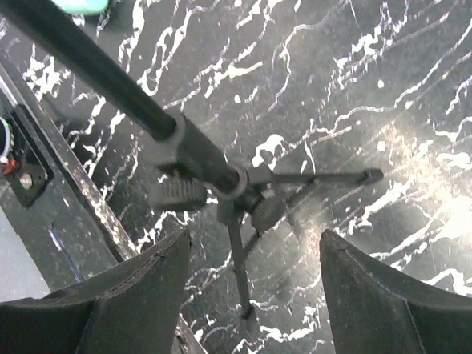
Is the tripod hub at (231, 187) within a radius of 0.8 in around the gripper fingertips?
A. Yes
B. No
B.
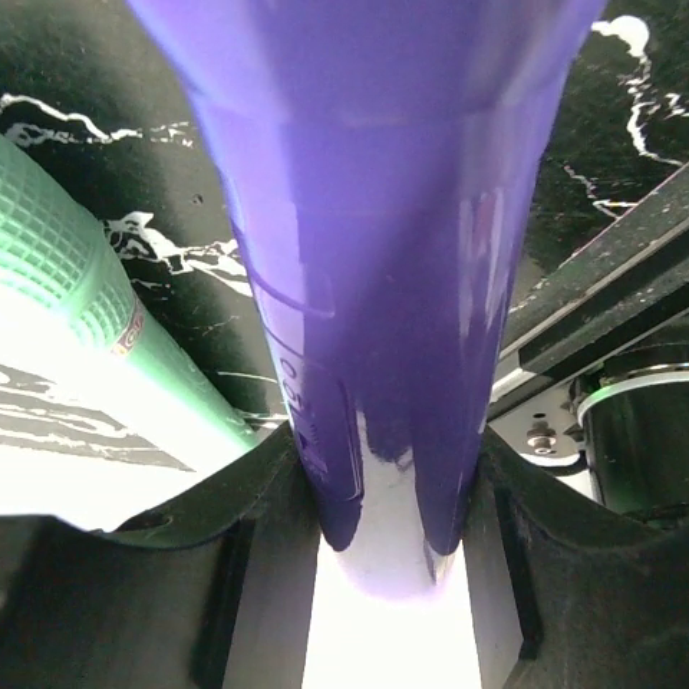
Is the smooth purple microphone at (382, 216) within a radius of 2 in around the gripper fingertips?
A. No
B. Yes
A.
